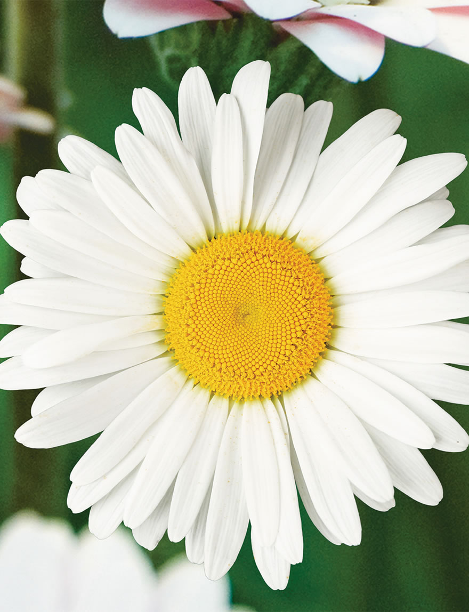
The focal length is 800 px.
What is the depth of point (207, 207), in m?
0.114
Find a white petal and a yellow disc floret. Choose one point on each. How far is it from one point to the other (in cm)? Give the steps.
White petal: pixel (226, 502), depth ~ 11.3 cm
Yellow disc floret: pixel (248, 314), depth ~ 11.5 cm
Gap across the image ~ 2.7 cm
Depth gap = 11.5 - 11.3 = 0.2 cm
Straight-line distance = sqrt(gap across the image**2 + depth gap**2) = sqrt(2.7**2 + 0.2**2) = 2.7 cm
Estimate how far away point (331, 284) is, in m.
0.115
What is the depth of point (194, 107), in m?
0.112
